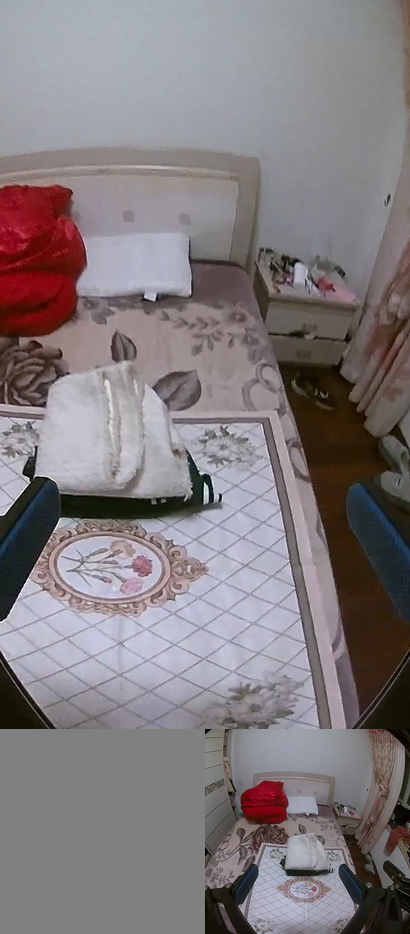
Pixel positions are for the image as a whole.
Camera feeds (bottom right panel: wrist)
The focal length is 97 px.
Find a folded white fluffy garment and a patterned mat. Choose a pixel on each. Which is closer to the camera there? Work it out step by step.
Folded white fluffy garment: at (306, 852), depth ≈ 67.0 cm
Patterned mat: at (281, 902), depth ≈ 52.0 cm
Depths: 52.0 < 67.0
Closer to the camera: patterned mat
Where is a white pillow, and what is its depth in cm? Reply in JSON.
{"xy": [302, 805], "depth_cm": 136.9}
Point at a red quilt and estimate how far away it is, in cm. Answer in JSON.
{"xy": [264, 802], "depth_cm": 100.8}
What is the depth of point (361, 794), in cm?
143.5
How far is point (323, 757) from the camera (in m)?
1.115
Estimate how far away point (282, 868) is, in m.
0.727
